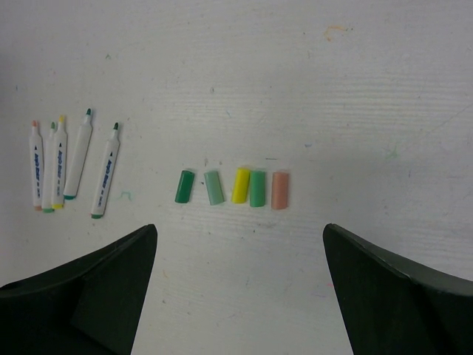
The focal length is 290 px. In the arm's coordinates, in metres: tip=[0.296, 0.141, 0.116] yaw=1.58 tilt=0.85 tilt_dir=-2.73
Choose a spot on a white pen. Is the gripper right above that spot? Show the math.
White pen: pixel (112, 146)
Going straight down, the gripper lands at: (291, 190)
Offset right in the image ~ -0.189 m
Offset up in the image ~ 0.038 m
Image right, in the arm's axes = (cos(yaw), sin(yaw)) = (cos(1.58), sin(1.58)) = (-0.009, 1.000)
Image up, in the arm's axes = (-sin(yaw), cos(yaw)) = (-1.000, -0.009)
Move = offset right * image right + offset up * image up = -0.189 * (-0.009, 1.000) + 0.038 * (-1.000, -0.009) = (-0.036, -0.189) m
Goal = tip + move = (0.296, 0.141) + (-0.036, -0.189) = (0.260, -0.048) m
Length of the move = sqrt((-0.036)**2 + (-0.189)**2) = 0.192 m
Lined up (within 0.02 m)? 0.192 >= 0.02, so no
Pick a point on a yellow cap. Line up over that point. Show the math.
Yellow cap: pixel (242, 179)
Going straight down, the gripper lands at: (291, 190)
Offset right in the image ~ -0.041 m
Offset up in the image ~ 0.008 m
Image right, in the arm's axes = (cos(yaw), sin(yaw)) = (cos(1.58), sin(1.58)) = (-0.009, 1.000)
Image up, in the arm's axes = (-sin(yaw), cos(yaw)) = (-1.000, -0.009)
Move = offset right * image right + offset up * image up = -0.041 * (-0.009, 1.000) + 0.008 * (-1.000, -0.009) = (-0.008, -0.041) m
Goal = tip + move = (0.296, 0.141) + (-0.008, -0.041) = (0.288, 0.100) m
Length of the move = sqrt((-0.008)**2 + (-0.041)**2) = 0.042 m
Lined up before the move (within 0.02 m)? 0.042 >= 0.02, so no
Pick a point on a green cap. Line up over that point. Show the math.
Green cap: pixel (256, 177)
Going straight down, the gripper lands at: (291, 190)
Offset right in the image ~ -0.028 m
Offset up in the image ~ 0.010 m
Image right, in the arm's axes = (cos(yaw), sin(yaw)) = (cos(1.58), sin(1.58)) = (-0.009, 1.000)
Image up, in the arm's axes = (-sin(yaw), cos(yaw)) = (-1.000, -0.009)
Move = offset right * image right + offset up * image up = -0.028 * (-0.009, 1.000) + 0.010 * (-1.000, -0.009) = (-0.010, -0.028) m
Goal = tip + move = (0.296, 0.141) + (-0.010, -0.028) = (0.286, 0.113) m
Length of the move = sqrt((-0.010)**2 + (-0.028)**2) = 0.030 m
Lined up before the move (within 0.02 m)? 0.030 >= 0.02, so no
